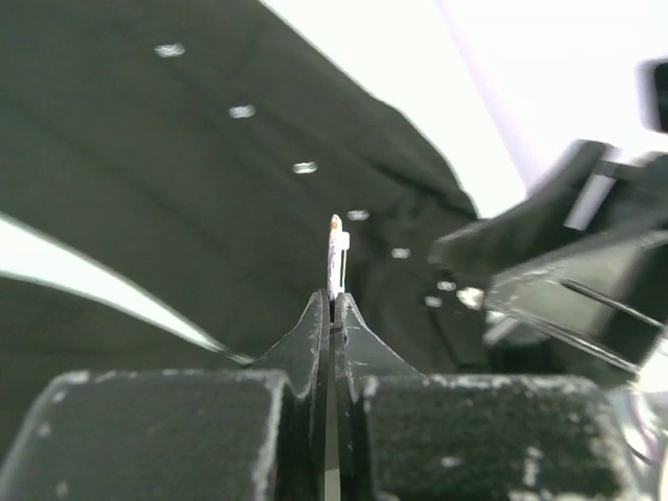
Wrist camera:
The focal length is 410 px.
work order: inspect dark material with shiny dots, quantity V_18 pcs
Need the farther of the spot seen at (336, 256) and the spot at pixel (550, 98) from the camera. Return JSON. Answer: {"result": "spot at pixel (550, 98)"}
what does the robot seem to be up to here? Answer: handling a small item over dark material
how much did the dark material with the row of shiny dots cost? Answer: i can't tell its price from the photo.
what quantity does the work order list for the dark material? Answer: V_18 pcs
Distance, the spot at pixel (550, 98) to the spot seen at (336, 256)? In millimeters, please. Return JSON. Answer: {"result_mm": 667}
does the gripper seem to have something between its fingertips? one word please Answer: yes
